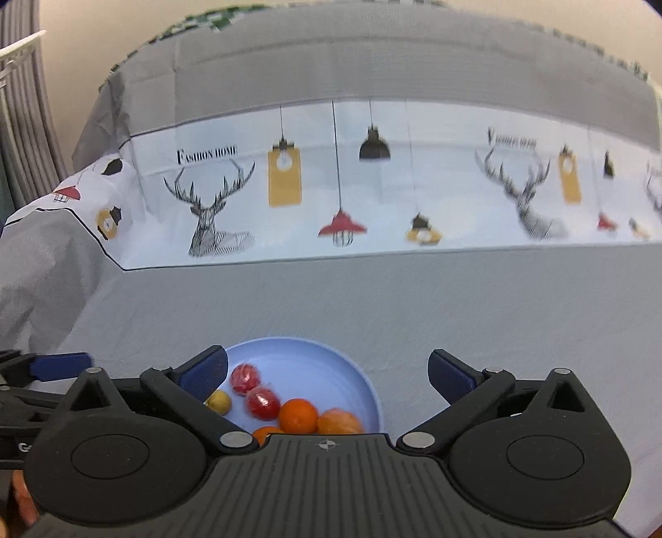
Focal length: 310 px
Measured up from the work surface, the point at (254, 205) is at 4.3 cm.
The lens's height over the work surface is 27.5 cm.
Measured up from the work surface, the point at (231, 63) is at 31.0 cm.
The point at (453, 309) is 0.0 cm above the work surface.
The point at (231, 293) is 0.0 cm above the work surface.
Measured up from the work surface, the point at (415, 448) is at 21.2 cm.
